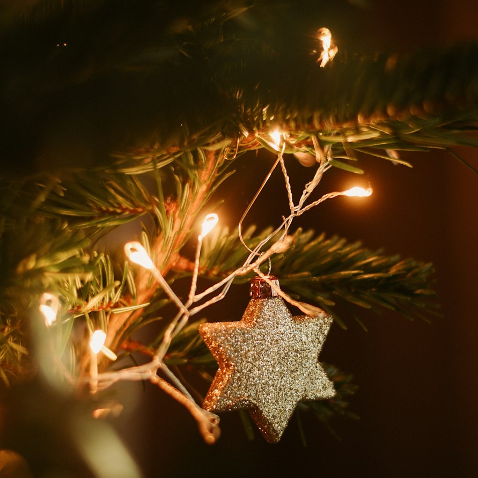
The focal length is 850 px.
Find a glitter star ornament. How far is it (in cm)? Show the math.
Pixel: (266, 361)
Edges: (263, 435), (276, 279)
Size in pixels = √((276 − 263)² + (435 − 279)²) = 157 px
Actual size ≈ 5.4 cm
Distance from the camera = focal length × actual size ÷ size in pixels = 850 × 5.4 ÷ 157 = 29.2 cm
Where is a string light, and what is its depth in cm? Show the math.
Pixel: (210, 292)
Edges: (94, 417), (335, 47)
Size in pixels = √((335 − 94)² + (417 − 47)²) = 442 px
Actual size ≈ 13.3 cm
Distance from the camera = focal length × actual size ÷ size in pixels = 850 × 13.3 ÷ 442 = 25.6 cm
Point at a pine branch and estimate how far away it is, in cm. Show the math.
Pixel: (332, 273)
Edges: (207, 249), (434, 292)
Size in pixels = √((434 − 207)² + (292 − 249)²) = 231 px
Actual size ≈ 8.5 cm
Distance from the camera = focal length × actual size ÷ size in pixels = 850 × 8.5 ÷ 231 = 31.3 cm
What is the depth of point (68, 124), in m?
0.187
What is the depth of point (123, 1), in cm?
19.8
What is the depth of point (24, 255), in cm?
19.2
